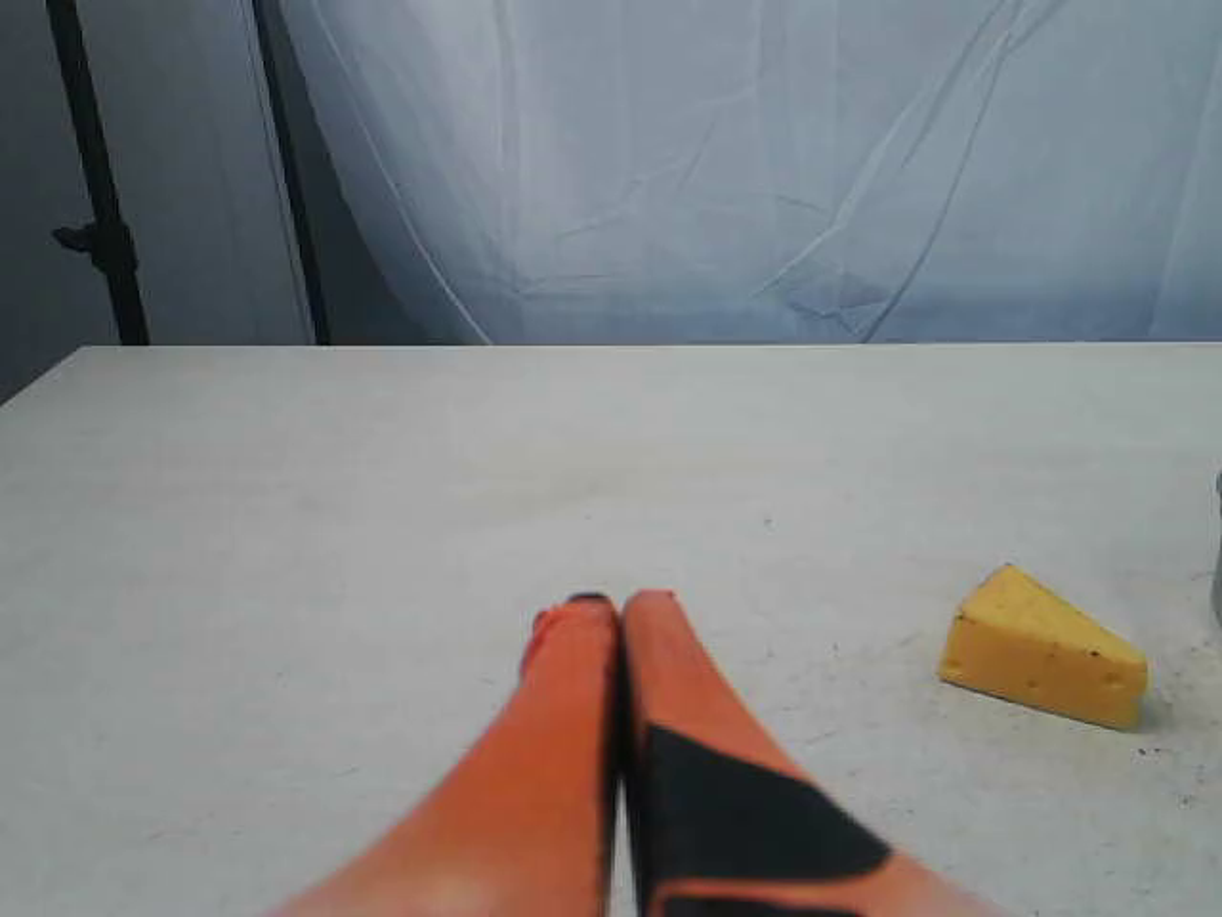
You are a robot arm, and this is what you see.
**Question:** Set the gripper width for the cheese: how wide is it?
**Answer:** 0.043m

**Question:** Please compare the cheese and the dark stand and say which is nearer to the camera.
**Answer:** the cheese

